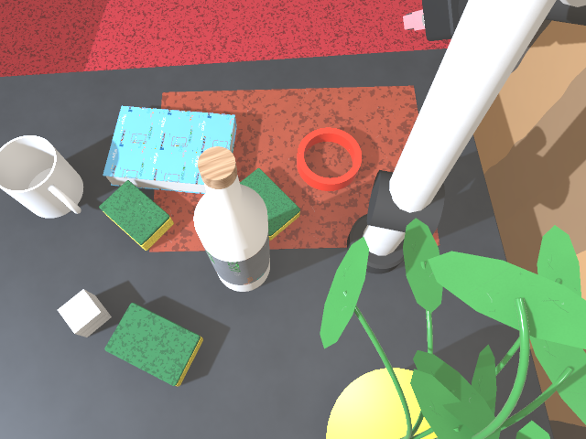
The bottle located at 232,223 nearer to the lens than the sponge located at 154,344?
A) Yes
B) No
A)

How far do you reckon the mug located at 30,169 is from the bottle located at 232,223?
A) 27.6 inches
B) 5.7 inches
C) 16.4 inches
D) 9.7 inches
C)

Is the point at 319,163 or is the block located at 84,314 the farther one from the camera?
A) the block located at 84,314
B) the point at 319,163
B)

